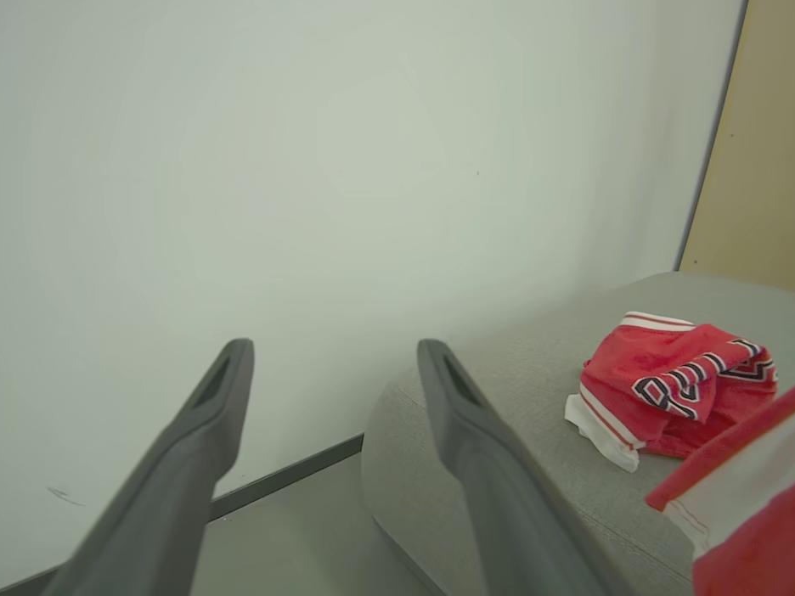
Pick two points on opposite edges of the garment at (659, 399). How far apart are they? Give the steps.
Actual span ≈ 16.7 cm
Opposite edges: (608, 458), (722, 330)
Apparent span = √((722 - 608)² + (458 - 330)²) = 171 px
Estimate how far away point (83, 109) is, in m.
0.511
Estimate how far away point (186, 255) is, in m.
0.638
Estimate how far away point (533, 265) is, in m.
1.142
